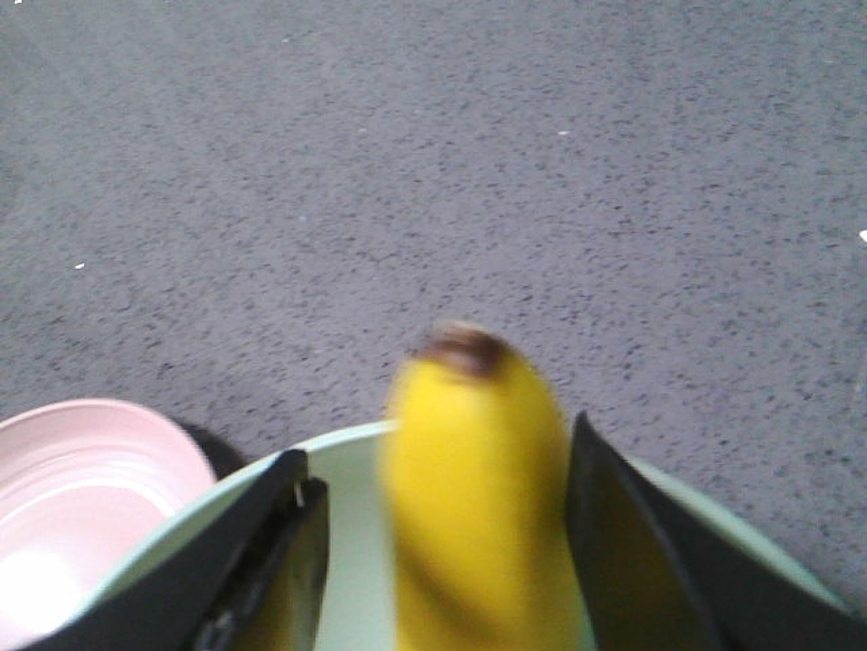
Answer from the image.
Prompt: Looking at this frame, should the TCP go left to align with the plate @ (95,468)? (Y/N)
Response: Y

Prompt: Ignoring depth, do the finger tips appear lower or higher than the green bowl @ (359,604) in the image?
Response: higher

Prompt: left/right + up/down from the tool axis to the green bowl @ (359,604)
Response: 2.4 cm to the left, 8.4 cm down

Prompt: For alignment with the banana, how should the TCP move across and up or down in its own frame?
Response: 0.5 cm to the right, 0.8 cm up

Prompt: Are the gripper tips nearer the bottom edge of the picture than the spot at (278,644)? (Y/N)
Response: N

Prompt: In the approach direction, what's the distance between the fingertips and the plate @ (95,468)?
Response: 15.9 cm

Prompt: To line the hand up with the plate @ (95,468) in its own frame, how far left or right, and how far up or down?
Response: 15.4 cm to the left, 10.2 cm down

